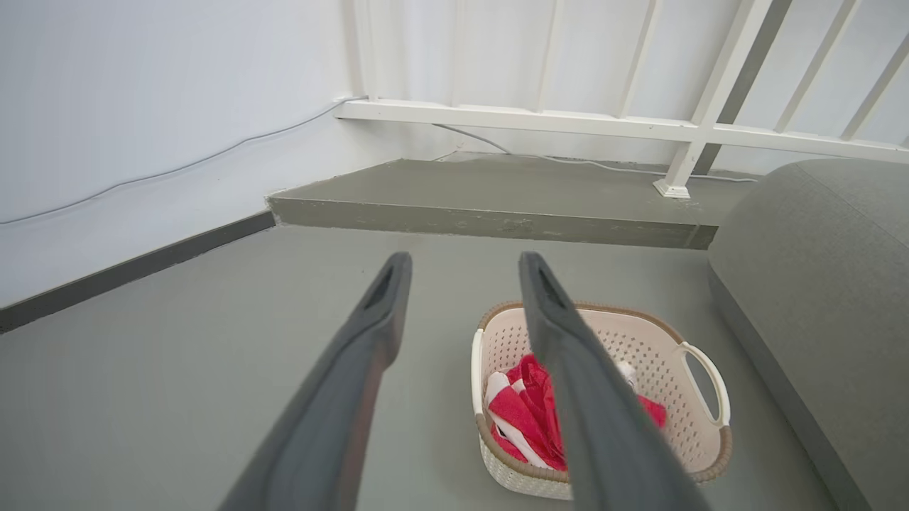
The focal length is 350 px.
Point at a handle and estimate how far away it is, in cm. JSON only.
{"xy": [721, 421], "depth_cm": 37.0}
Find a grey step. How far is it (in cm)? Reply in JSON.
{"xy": [493, 196], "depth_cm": 86.1}
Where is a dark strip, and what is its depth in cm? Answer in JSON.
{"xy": [178, 253], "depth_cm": 72.2}
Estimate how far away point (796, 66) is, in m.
0.85
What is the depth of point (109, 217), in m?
0.61
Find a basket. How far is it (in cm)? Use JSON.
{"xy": [642, 343], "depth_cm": 50.6}
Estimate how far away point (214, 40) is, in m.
0.58
